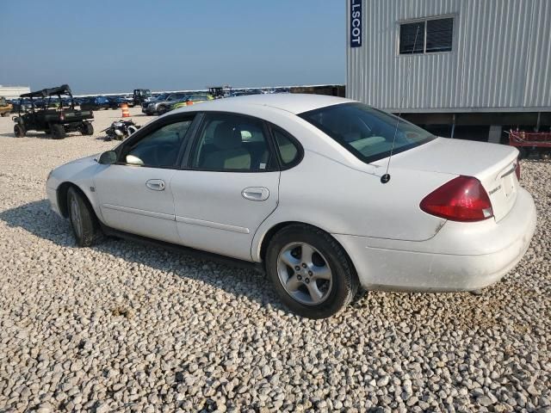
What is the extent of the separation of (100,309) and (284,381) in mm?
1813

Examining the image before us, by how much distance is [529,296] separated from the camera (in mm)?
3391

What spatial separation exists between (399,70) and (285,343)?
32.6 feet

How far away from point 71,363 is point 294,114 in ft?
7.63

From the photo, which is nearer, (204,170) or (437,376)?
(437,376)

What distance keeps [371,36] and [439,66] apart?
1981 millimetres

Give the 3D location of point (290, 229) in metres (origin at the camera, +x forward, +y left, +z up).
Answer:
(3.09, -0.11, -0.16)

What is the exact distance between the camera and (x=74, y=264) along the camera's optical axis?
4.56m

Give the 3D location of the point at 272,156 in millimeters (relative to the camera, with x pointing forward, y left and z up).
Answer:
(3232, 22, 372)

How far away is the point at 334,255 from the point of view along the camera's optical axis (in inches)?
115

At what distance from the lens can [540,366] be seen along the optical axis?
2576 mm

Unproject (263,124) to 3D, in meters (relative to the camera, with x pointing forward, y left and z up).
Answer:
(3.34, 0.09, 0.63)

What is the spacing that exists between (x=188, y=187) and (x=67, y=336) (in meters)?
1.44

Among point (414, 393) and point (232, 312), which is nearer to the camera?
point (414, 393)

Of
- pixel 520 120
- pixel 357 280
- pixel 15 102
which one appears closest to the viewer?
pixel 357 280

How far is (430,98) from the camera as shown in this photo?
1101 cm

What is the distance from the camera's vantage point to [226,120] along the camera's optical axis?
3.62 metres

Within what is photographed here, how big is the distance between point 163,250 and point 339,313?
2.28 metres

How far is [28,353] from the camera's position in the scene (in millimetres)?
3043

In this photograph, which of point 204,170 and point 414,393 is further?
point 204,170

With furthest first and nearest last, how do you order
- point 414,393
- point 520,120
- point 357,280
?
point 520,120 → point 357,280 → point 414,393

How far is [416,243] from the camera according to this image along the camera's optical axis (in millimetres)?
2635

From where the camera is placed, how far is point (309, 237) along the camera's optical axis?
9.84 ft
